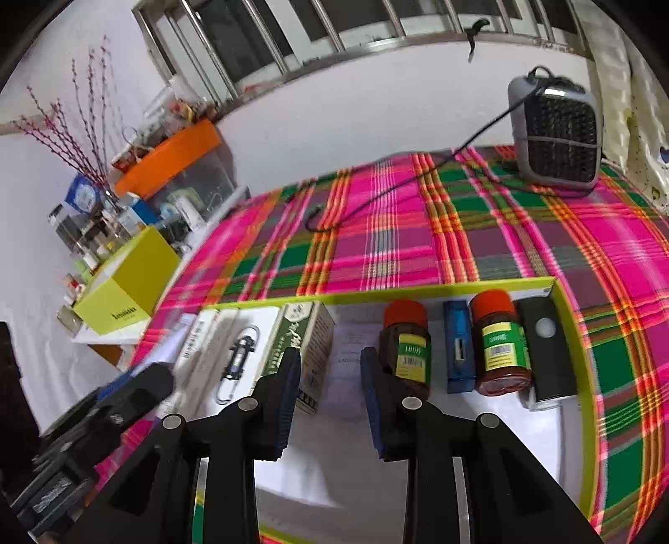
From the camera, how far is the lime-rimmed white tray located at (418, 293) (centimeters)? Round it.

About 15 cm.

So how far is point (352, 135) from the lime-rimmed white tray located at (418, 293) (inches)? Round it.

I'd say 21 in.

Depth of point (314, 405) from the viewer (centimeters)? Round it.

About 15 cm from the camera.

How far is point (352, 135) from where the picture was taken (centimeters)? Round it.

Maybe 53 cm.

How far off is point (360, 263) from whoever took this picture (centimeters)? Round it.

Depth: 24 cm.

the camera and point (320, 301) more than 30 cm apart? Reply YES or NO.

NO

